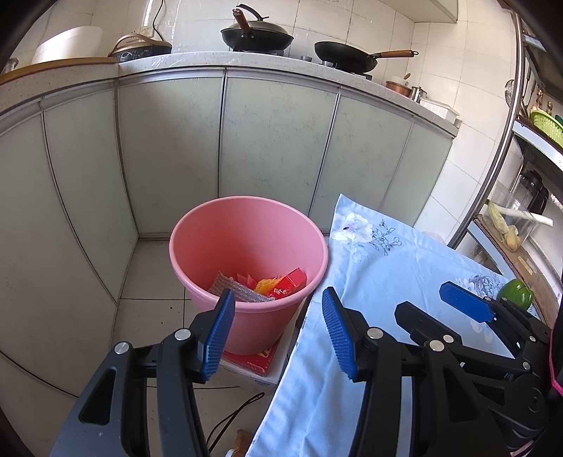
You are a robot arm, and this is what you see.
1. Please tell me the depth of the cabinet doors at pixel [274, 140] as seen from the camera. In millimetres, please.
around 713 millimetres
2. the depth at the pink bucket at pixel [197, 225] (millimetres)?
around 336 millimetres
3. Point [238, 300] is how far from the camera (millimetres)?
around 355 millimetres
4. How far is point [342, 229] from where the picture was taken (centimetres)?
around 37.0 centimetres
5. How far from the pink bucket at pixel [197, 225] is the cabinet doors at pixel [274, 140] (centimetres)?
around 51.2 centimetres
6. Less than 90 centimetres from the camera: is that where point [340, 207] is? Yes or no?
yes
